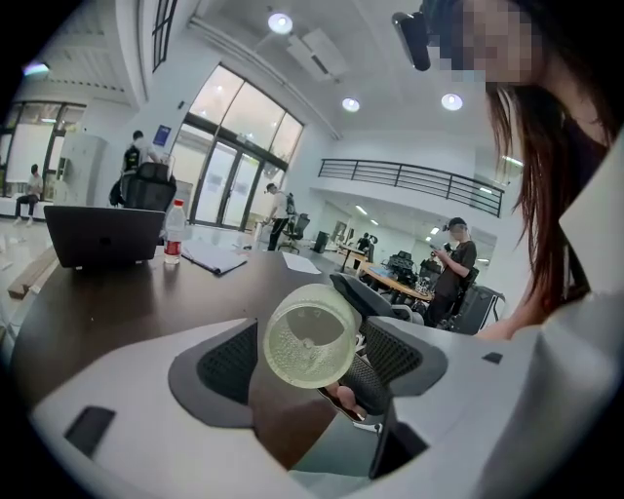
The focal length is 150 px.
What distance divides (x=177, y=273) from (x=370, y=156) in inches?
213.27

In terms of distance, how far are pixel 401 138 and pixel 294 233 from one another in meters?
4.526

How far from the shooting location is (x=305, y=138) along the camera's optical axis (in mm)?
4354

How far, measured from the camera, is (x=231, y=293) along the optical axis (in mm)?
413

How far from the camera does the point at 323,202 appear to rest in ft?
20.105

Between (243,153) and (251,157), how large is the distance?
26.5 cm

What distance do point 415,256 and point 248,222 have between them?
5807 millimetres

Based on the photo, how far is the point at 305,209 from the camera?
5.541m

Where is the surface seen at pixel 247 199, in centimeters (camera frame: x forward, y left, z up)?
(409.3, 202.2, 144.0)

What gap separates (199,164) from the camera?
9.081 ft

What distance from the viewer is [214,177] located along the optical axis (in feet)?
10.485

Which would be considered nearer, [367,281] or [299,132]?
[367,281]

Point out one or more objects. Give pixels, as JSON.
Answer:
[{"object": "bottle", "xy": [174, 234]}, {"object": "person", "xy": [454, 269]}, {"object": "laptop", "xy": [104, 238]}]

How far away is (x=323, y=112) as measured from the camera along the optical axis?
391.8cm

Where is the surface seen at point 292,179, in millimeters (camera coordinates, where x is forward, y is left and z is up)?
(4656, 750, 2260)

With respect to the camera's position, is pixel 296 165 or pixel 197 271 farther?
pixel 296 165

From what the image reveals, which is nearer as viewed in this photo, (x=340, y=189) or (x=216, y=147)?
(x=216, y=147)

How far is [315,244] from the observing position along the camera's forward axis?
6.238 metres
